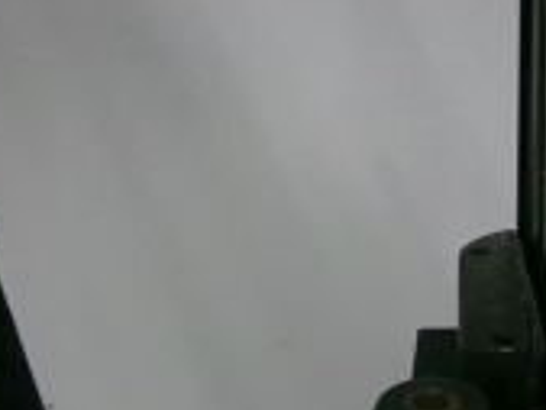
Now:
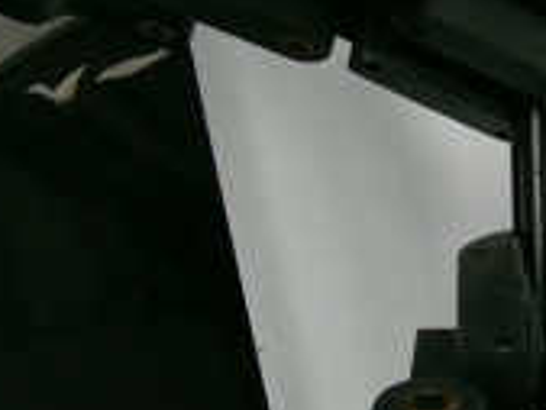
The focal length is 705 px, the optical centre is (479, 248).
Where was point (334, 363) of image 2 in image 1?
[126, 407]
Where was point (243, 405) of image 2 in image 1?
out of view
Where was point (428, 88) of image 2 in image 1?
moved
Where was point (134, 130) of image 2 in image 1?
out of view
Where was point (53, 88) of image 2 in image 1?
out of view
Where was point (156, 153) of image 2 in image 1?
out of view
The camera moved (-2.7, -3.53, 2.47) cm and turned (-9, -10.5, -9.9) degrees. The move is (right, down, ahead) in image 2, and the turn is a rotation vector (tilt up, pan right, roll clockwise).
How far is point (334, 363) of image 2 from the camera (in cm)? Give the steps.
In image 1: (126, 407)
Lens distortion: small
With the camera's turn undone = (126, 407) rotated by (9, 10.5, 9.9) degrees = (269, 240)
Shift in y = 240 − 363 = -123 px
Pixels from centre = 240 − 248 = -8 px
Depth = (focal length × move down − pixels from centre × move ahead) / shift = (705 × (-3.53) − (-8) × 2.47) / (-123) = (-2488.65 − (-19.76)) / (-123) = -2468.89 / (-123) = 20.1 cm
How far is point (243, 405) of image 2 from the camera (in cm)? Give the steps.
In image 1: out of view, so can't triangulate
Depth by eye ≈ 26.4 cm
